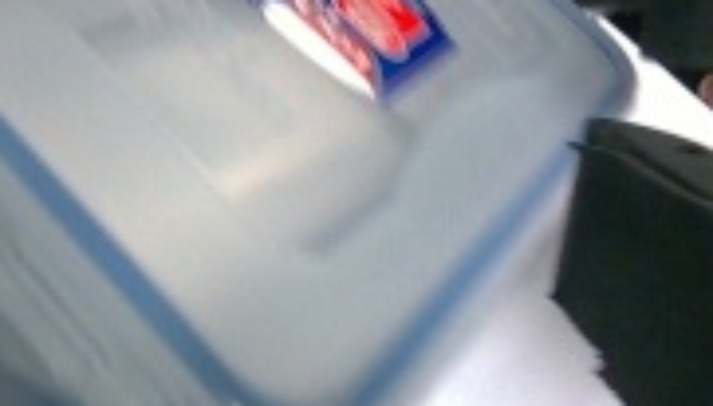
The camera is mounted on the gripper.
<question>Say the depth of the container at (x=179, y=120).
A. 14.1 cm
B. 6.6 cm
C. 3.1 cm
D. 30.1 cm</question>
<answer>A</answer>
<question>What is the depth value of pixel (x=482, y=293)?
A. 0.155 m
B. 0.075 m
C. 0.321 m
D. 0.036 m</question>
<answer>A</answer>
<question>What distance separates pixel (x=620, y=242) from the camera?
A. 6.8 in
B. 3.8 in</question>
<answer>B</answer>
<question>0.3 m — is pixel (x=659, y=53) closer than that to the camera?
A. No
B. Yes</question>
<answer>B</answer>
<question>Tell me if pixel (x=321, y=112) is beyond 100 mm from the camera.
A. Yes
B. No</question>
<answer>A</answer>
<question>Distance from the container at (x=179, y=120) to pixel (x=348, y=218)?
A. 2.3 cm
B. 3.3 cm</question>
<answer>B</answer>
